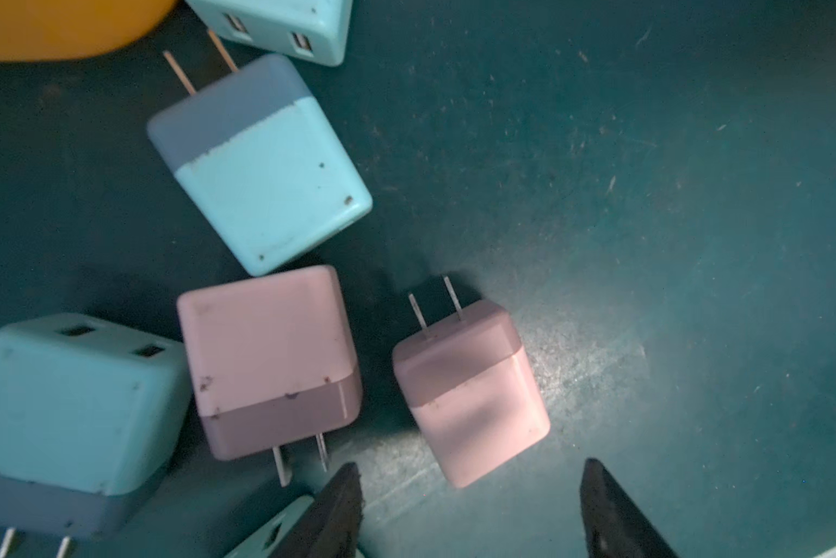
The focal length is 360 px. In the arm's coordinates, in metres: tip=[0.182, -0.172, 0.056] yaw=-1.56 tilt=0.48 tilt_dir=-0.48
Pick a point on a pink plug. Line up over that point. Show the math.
Pink plug: at (469, 390)
Spot straight below the gripper: (457, 425)
Gap right in the picture ≈ 0.003 m
Gap up in the picture ≈ 0.010 m
Picture right, in the arm's axes = (cos(yaw), sin(yaw)) = (cos(-1.56), sin(-1.56)) = (0.011, -1.000)
Picture up, in the arm's axes = (-sin(yaw), cos(yaw)) = (1.000, 0.011)
Move = gap right · picture right + gap up · picture up = 0.003 · (0.011, -1.000) + 0.010 · (1.000, 0.011) = (0.010, -0.003) m
Goal = tip + move = (0.182, -0.172) + (0.010, -0.003) = (0.192, -0.175) m
Distance to move = √(0.010² + (-0.003)²) = 0.010 m
Lined up already (within 0.02 m)? 0.010 < 0.02, so yes
